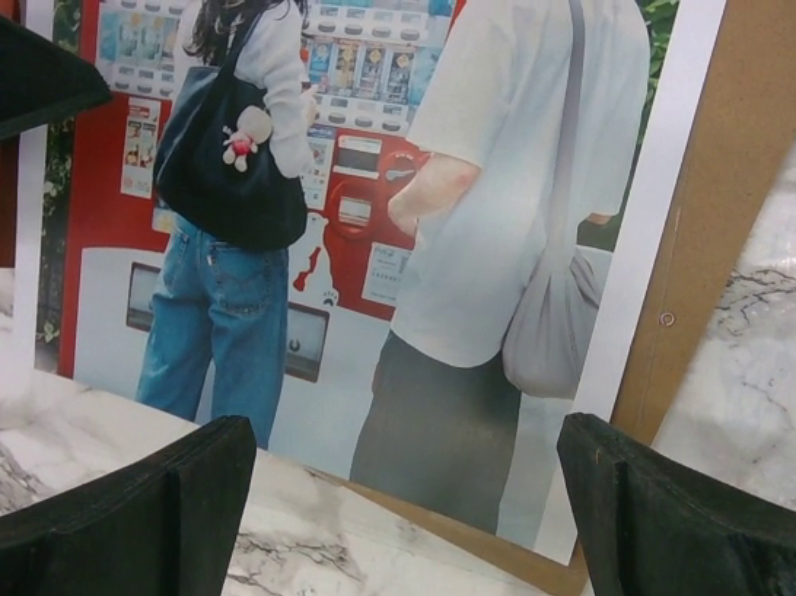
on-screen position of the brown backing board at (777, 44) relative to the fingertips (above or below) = above
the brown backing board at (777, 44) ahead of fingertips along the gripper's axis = 10.7 centimeters
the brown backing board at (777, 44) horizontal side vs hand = right
